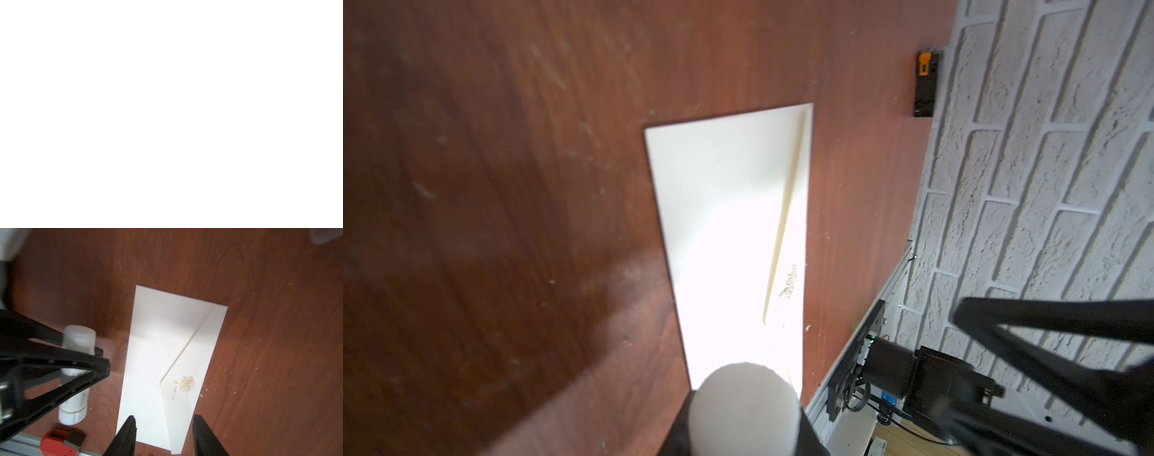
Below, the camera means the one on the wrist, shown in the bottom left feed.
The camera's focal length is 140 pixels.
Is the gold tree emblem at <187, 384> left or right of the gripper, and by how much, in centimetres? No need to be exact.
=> I'd say 3 cm to the right.
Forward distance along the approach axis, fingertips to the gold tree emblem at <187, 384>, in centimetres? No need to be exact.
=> It's 8 cm.
